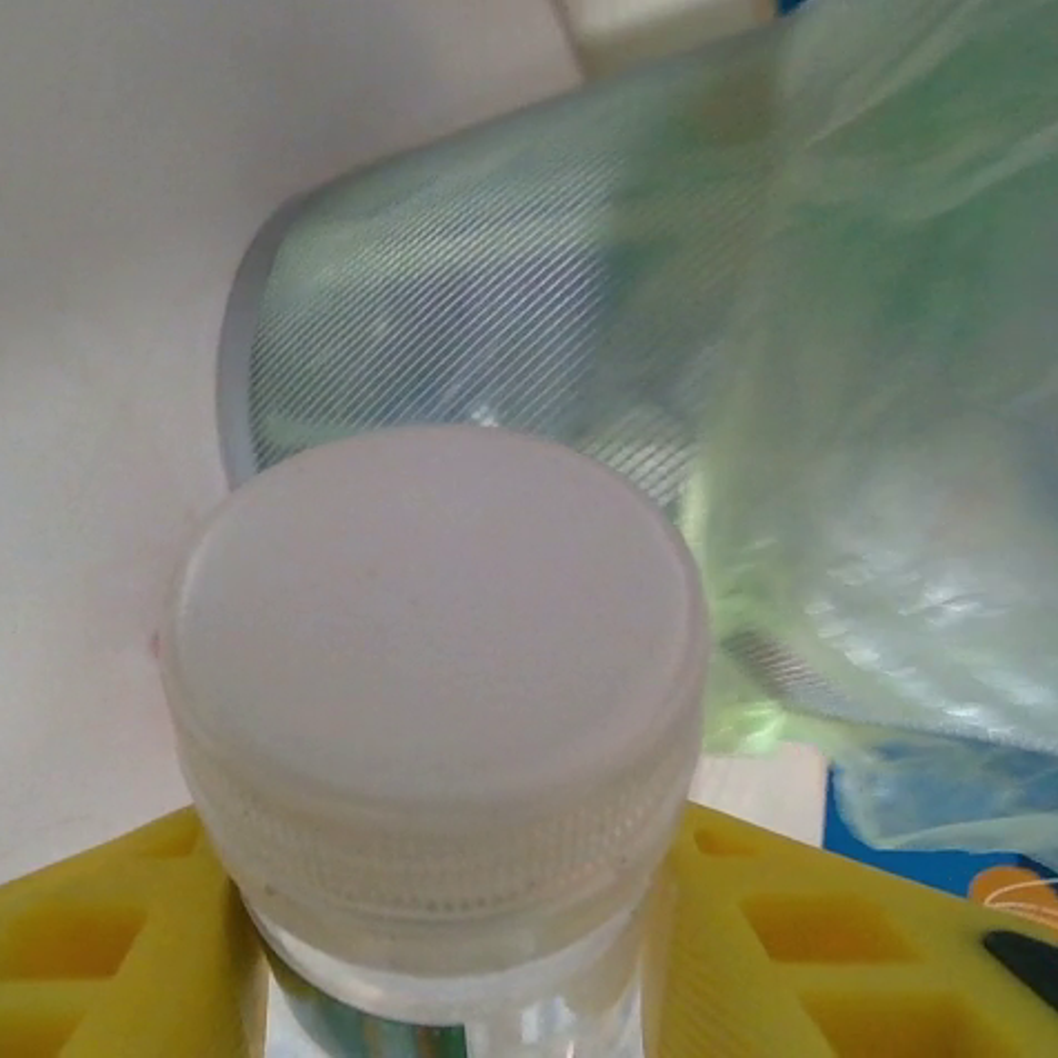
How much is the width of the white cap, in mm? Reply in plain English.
Somewhere near 35 millimetres.
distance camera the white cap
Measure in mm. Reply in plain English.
I'd estimate 56 millimetres.
